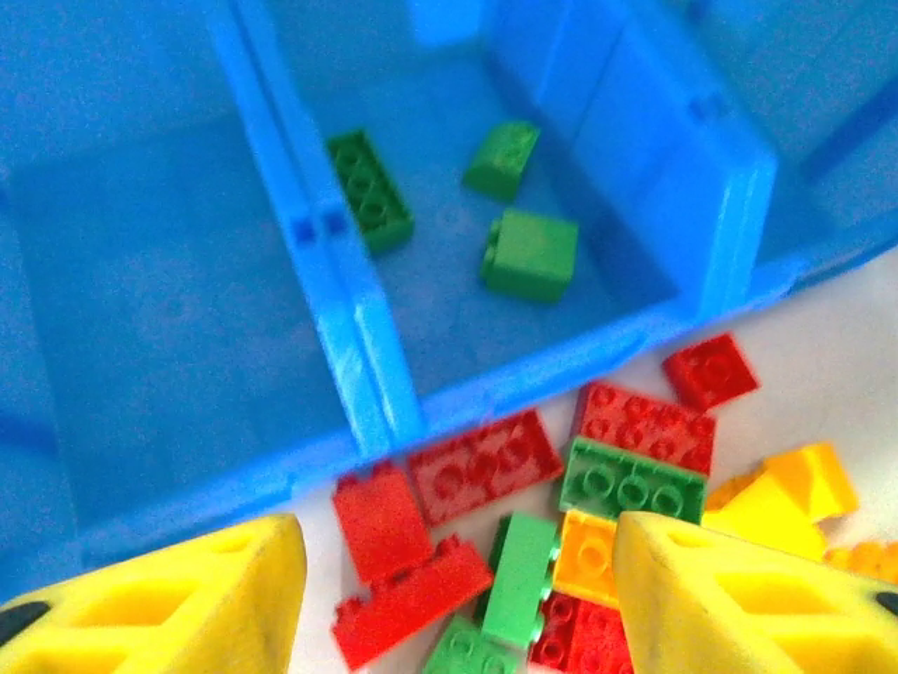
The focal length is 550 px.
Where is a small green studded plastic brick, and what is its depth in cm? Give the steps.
Position in the image: (385, 221)
Edges: (347, 133), (396, 247)
Apparent size = √((396 - 347)² + (247 - 133)²) = 124 px
True size ≈ 6.7 cm
Distance from the camera = focal length · true size / apparent size = 550 · 6.7 / 124 = 29.7 cm
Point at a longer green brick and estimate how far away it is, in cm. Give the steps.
Position in the image: (525, 546)
Edges: (503, 642), (534, 518)
Apparent size = √((534 - 503)² + (642 - 518)²) = 128 px
True size ≈ 4.8 cm
Distance from the camera = focal length · true size / apparent size = 550 · 4.8 / 128 = 20.6 cm
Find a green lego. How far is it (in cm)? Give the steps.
Position in the image: (494, 174)
Edges: (486, 194), (516, 122)
Apparent size = √((516 - 486)² + (194 - 122)²) = 78 px
True size ≈ 4.1 cm
Distance from the camera = focal length · true size / apparent size = 550 · 4.1 / 78 = 28.9 cm
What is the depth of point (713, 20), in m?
0.357
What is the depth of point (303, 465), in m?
0.204
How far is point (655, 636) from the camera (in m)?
0.076
